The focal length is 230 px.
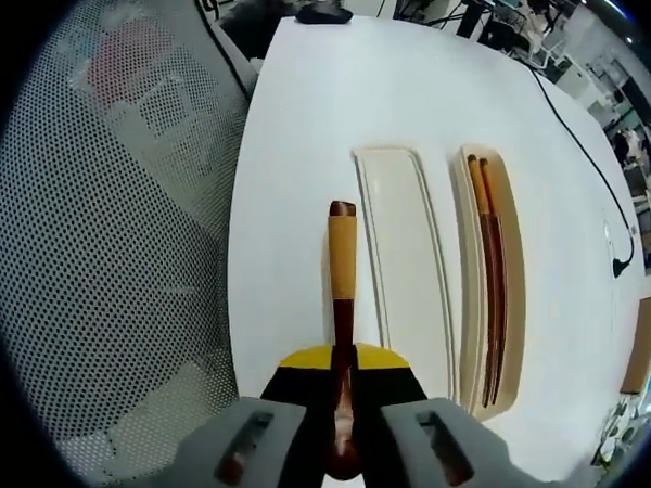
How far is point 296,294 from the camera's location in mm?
156

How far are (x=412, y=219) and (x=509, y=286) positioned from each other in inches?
4.05

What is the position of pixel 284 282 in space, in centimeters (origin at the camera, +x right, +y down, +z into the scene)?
(-2.9, 2.7, 15.8)

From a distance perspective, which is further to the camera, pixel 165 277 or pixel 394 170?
pixel 394 170

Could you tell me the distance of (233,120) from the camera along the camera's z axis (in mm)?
202

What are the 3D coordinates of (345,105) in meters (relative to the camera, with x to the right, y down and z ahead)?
(0.018, -0.138, 0.198)

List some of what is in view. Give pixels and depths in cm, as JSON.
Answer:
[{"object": "empty tray", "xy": [403, 249], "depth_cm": 16.2}, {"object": "case", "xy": [508, 206], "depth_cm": 15.1}, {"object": "white table", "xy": [305, 119], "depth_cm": 19.4}, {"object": "wooden-handled utensil", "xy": [342, 259], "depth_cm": 12.5}]

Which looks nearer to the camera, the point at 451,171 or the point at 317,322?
the point at 317,322

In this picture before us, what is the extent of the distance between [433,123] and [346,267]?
0.183 metres

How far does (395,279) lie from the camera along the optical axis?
157 mm

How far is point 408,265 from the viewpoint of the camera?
0.521 feet

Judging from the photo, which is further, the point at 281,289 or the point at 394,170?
the point at 394,170

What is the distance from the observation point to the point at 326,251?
0.163 m

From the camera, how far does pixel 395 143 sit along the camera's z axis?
0.186 metres

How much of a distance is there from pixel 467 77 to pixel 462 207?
0.246 meters

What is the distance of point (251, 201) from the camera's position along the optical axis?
6.82 inches

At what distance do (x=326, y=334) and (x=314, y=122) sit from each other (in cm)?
18.1

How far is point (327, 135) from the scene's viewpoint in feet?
0.618
